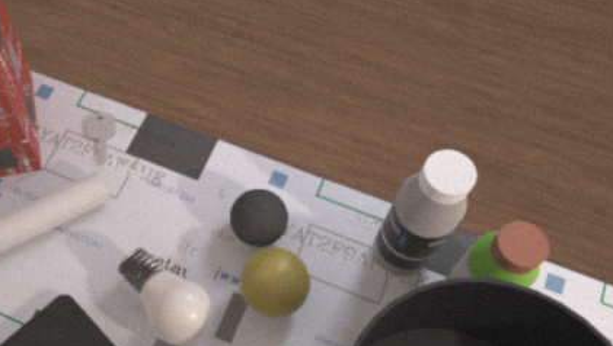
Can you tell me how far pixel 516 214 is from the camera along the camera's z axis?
60.43 inches

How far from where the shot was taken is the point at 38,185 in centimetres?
53.2

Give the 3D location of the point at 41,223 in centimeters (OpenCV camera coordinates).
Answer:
(-19.7, 3.7, 49.6)

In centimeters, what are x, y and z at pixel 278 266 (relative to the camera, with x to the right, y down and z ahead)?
(-1.9, 6.3, 47.1)

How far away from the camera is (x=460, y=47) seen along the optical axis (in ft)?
5.678

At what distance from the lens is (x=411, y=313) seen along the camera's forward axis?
467 millimetres

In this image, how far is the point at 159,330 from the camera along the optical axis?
0.458 m

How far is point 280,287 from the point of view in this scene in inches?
18.39

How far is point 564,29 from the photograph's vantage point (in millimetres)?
1784

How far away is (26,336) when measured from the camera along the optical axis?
463 mm

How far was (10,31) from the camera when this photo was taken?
512 millimetres

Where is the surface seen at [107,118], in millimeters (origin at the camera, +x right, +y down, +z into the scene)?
(-166, -46, 564)
